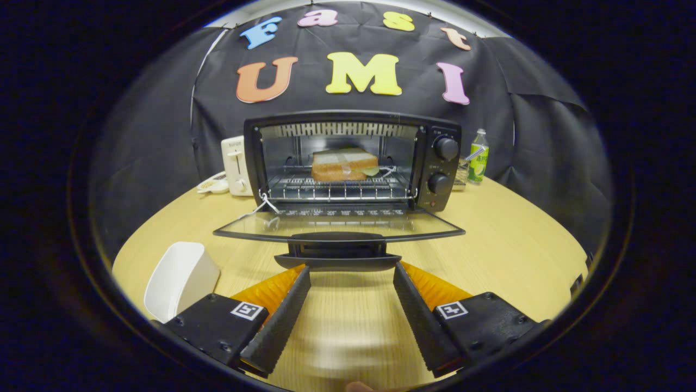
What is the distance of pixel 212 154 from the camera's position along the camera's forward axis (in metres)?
0.614

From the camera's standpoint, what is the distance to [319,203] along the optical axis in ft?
0.912

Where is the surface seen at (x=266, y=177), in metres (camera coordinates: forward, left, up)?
(0.251, 0.137, 0.038)

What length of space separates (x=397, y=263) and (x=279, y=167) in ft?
0.940

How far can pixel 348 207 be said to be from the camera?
284 millimetres

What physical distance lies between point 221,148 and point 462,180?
3.209 ft

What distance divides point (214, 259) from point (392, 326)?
0.246 meters

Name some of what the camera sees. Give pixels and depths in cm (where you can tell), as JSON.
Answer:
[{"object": "white toaster", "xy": [236, 165], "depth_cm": 31.4}, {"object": "white container", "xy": [179, 279]}, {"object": "wire rack", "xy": [340, 189]}, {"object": "green bottle", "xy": [480, 160], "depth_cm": 43.1}, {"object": "black toaster oven", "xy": [435, 163], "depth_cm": 24.5}]

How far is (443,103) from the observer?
641 millimetres

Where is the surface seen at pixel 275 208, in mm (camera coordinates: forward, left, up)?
(267, 126, -17)

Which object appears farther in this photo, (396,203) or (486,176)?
(486,176)

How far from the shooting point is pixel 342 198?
0.271 metres

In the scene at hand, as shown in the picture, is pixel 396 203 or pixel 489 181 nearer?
pixel 396 203

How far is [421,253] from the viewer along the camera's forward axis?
0.710ft

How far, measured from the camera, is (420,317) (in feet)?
0.233

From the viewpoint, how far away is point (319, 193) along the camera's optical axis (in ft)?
0.916

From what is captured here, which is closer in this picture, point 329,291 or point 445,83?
point 329,291

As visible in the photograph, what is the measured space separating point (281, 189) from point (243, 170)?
0.128 m
